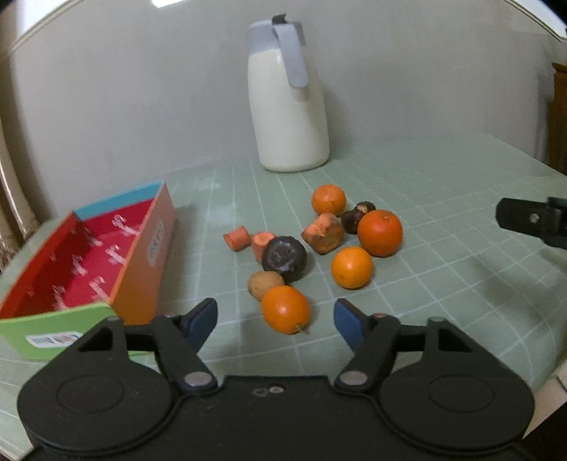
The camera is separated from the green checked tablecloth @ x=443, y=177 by 347 millimeters.
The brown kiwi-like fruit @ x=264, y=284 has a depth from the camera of 187 millimeters.
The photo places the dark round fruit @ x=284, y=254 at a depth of 213 millimeters.
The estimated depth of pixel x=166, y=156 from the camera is 524 millimeters.
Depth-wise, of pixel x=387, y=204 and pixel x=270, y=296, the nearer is pixel x=270, y=296.
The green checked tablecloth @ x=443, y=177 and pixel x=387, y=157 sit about 125 millimeters from each other.
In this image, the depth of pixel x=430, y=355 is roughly 65 millimeters.
